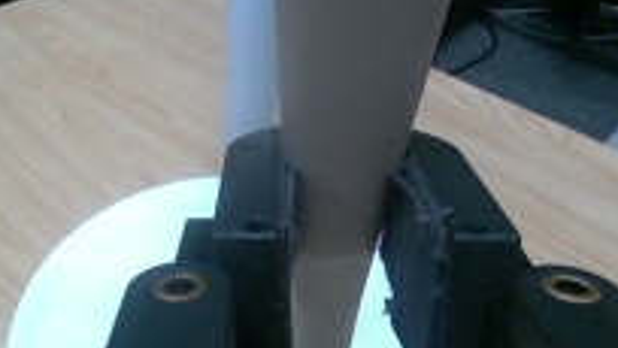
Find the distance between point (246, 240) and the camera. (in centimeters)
About 7.4 centimeters

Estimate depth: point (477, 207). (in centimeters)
About 8.0 centimeters

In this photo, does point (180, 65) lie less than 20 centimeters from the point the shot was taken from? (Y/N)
N

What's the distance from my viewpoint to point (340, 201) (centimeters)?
About 9.1 centimeters

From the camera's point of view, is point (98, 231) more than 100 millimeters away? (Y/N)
Y

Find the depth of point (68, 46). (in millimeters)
About 523 millimeters

